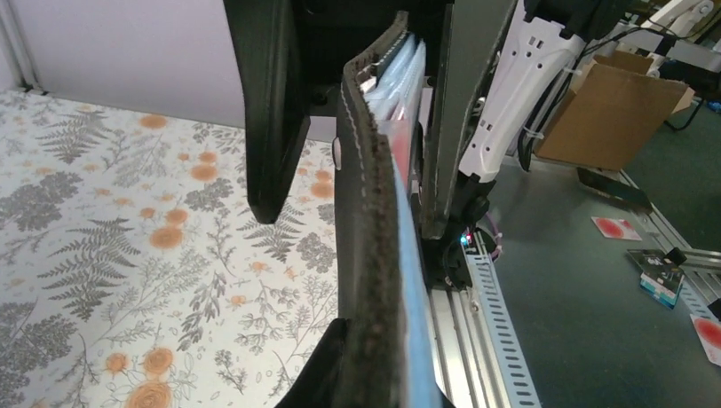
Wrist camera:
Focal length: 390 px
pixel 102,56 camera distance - 71.4 cm
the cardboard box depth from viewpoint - 81.2 cm
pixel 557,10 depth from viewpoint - 41.5 cm
